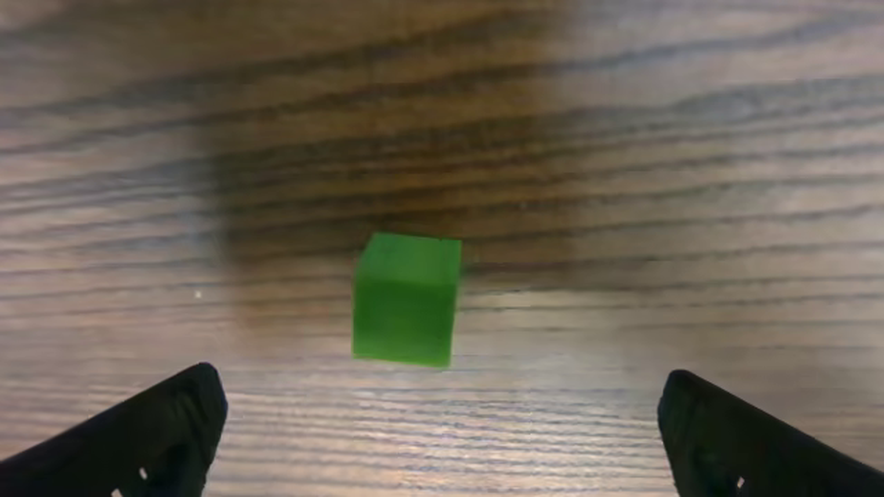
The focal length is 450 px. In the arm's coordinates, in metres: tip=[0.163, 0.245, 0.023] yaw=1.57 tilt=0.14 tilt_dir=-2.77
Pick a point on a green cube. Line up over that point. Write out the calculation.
Green cube: at (406, 298)
Going straight down, the gripper lands at: (445, 351)
Gap right in the image ≈ -0.010 m
Gap up in the image ≈ 0.014 m
Image right, in the arm's axes = (cos(yaw), sin(yaw)) = (cos(1.57), sin(1.57)) = (0.001, 1.000)
Image up, in the arm's axes = (-sin(yaw), cos(yaw)) = (-1.000, 0.001)
Move = gap right × image right + gap up × image up = -0.010 × (0.001, 1.000) + 0.014 × (-1.000, 0.001) = (-0.014, -0.010) m
New position = tip + move = (0.163, 0.245) + (-0.014, -0.010) = (0.149, 0.235) m
Length of the move = √((-0.014)² + (-0.010)²) = 0.017 m
Lined up already (within 0.02 m)? 0.017 < 0.02, so yes
